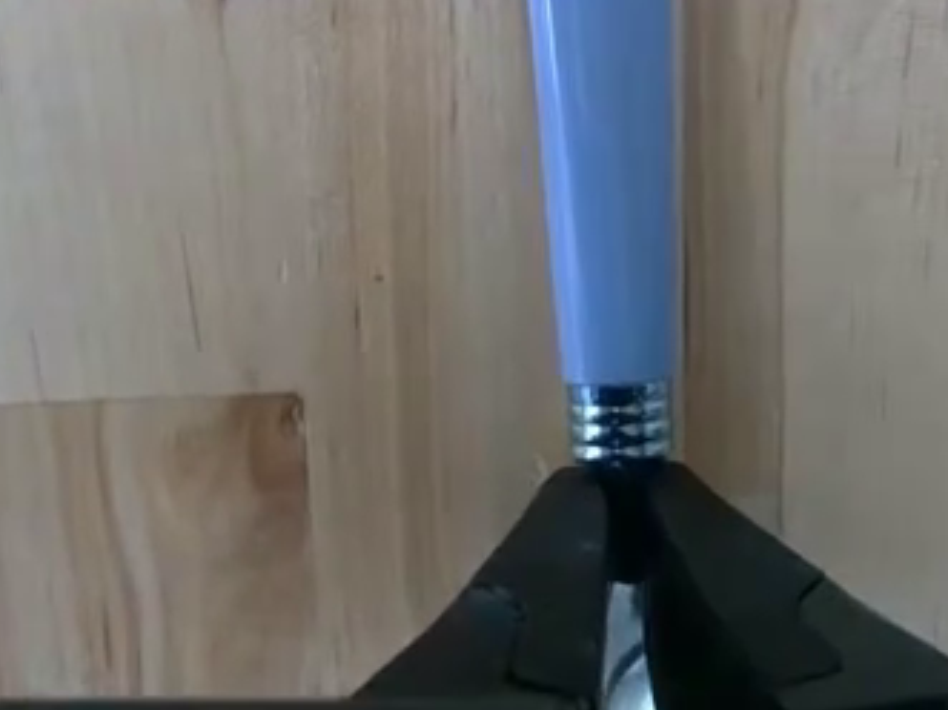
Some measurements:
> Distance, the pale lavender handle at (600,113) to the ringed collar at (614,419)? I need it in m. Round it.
My estimate is 0.03 meters.
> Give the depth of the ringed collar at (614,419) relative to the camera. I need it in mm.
Roughly 100 millimeters.
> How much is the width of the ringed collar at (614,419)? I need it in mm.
11 millimeters
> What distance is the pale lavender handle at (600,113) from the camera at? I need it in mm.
Around 95 millimeters.
